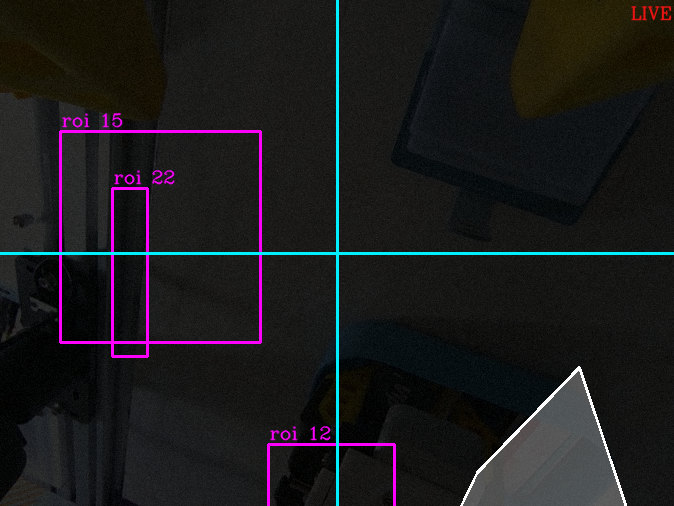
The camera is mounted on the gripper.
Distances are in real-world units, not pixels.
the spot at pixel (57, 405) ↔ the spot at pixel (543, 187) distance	49.8 centimeters
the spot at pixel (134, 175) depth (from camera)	28.3 centimeters
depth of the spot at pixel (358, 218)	25.4 centimeters
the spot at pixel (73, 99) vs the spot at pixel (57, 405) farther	the spot at pixel (57, 405)
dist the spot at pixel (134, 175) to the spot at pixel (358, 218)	15.9 centimeters
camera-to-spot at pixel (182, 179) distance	27.2 centimeters
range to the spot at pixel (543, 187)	20.8 centimeters
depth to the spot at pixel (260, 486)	42.4 centimeters
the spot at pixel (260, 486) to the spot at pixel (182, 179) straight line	32.9 centimeters
